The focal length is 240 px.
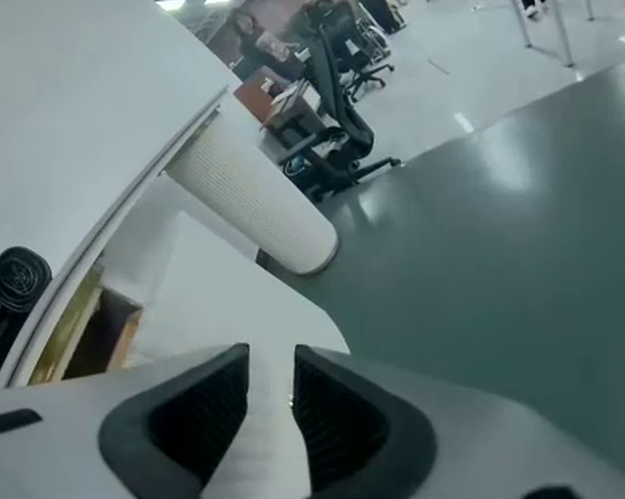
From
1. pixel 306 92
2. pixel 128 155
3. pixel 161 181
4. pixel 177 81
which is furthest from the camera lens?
pixel 306 92

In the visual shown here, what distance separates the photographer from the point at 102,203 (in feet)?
2.177

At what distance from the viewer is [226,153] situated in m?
0.683

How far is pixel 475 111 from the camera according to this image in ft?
4.453

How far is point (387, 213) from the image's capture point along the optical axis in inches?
38.98

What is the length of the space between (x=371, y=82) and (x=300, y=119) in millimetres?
1777

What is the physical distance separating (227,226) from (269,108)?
1.237 meters

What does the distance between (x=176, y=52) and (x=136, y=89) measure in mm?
589

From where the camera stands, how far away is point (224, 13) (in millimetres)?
3748

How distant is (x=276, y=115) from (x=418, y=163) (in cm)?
95.7

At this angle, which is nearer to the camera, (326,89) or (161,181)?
(161,181)

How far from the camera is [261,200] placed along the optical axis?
80.4cm

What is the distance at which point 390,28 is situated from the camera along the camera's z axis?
10.447 feet

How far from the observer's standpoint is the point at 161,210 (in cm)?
89.1

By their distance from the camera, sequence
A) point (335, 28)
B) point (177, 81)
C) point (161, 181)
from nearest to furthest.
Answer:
point (161, 181) → point (177, 81) → point (335, 28)

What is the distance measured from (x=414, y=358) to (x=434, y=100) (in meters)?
1.931

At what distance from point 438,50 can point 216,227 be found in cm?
288.1

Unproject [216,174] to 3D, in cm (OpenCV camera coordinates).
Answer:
(-29.6, -23.6, 69.8)

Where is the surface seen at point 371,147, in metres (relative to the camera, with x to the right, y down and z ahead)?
(0.341, -0.565, 1.304)

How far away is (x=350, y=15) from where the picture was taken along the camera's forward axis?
188.5 cm

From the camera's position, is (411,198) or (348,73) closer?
(411,198)

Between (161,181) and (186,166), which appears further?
(161,181)

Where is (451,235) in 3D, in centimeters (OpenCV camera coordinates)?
(45.6, -4.0, 76.3)
